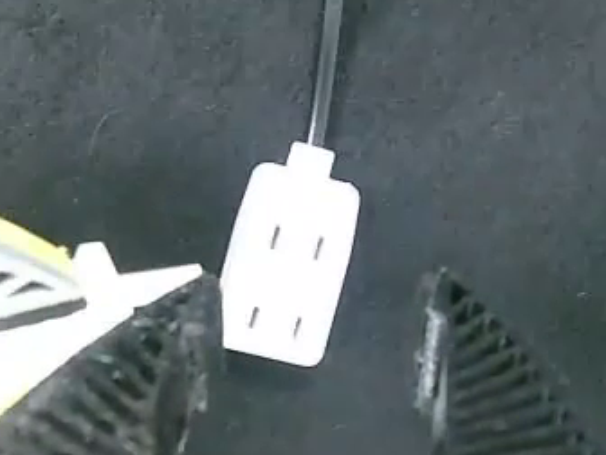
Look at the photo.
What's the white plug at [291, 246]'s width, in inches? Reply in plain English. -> To grasp the white plug at [291, 246], the gripper must open about 1.2 in.
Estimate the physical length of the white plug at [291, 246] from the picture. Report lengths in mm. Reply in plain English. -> The longest visible dimension of the white plug at [291, 246] is 57 mm.
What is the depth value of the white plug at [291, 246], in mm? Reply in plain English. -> The white plug at [291, 246] has a depth from the camera of 212 mm.
